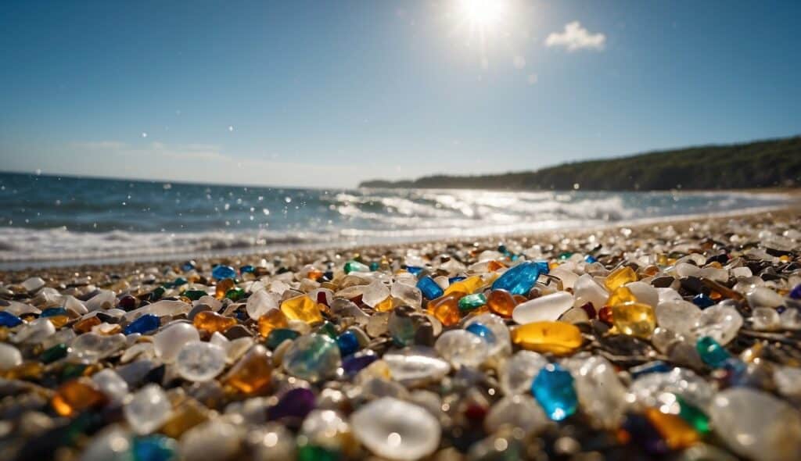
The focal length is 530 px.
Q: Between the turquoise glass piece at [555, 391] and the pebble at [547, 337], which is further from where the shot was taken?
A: the pebble
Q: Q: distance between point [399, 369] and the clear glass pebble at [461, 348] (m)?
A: 0.024 m
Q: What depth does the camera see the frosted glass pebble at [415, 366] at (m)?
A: 0.172 m
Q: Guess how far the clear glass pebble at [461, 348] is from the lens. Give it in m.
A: 0.181 m
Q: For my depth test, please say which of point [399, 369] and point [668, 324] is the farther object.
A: point [668, 324]
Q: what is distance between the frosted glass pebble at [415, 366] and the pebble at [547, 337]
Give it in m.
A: 0.051 m
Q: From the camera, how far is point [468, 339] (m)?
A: 0.182 m
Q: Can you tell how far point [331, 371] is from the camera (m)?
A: 0.176 m
